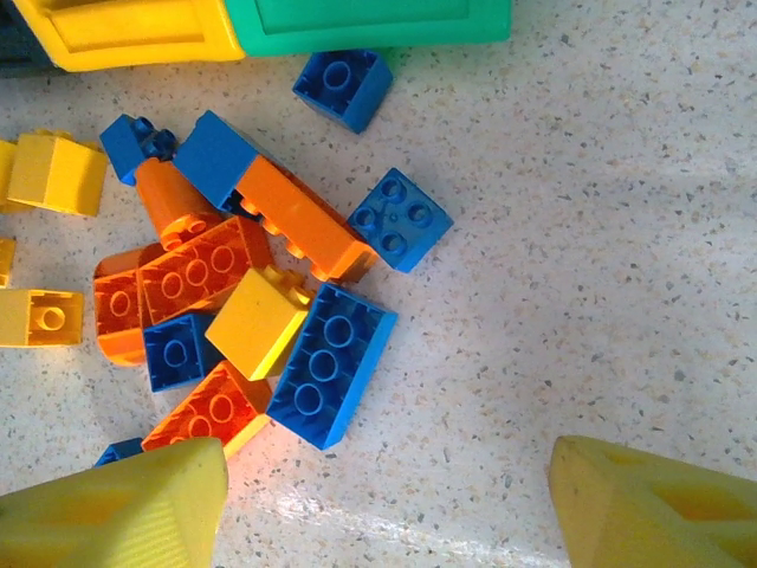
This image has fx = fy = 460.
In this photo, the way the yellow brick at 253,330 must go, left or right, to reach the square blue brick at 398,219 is right.
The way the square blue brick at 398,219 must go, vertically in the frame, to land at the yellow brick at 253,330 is down.
